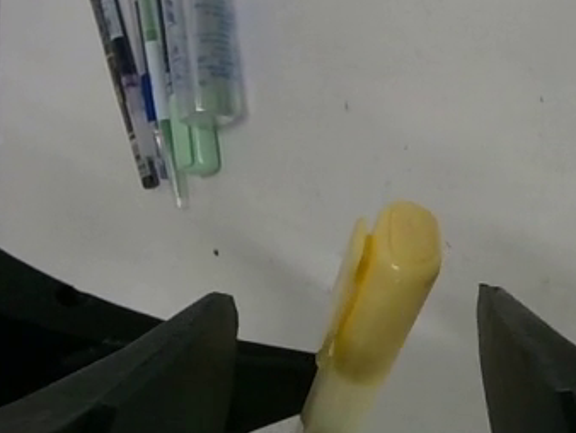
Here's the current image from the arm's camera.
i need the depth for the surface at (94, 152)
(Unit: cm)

49.7 cm

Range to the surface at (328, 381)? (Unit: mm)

169 mm

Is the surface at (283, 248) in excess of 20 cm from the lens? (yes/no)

yes

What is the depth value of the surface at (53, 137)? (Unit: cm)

55.1 cm

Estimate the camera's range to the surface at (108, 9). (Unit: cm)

45.0 cm

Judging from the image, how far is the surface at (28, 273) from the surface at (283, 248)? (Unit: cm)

16.1 cm

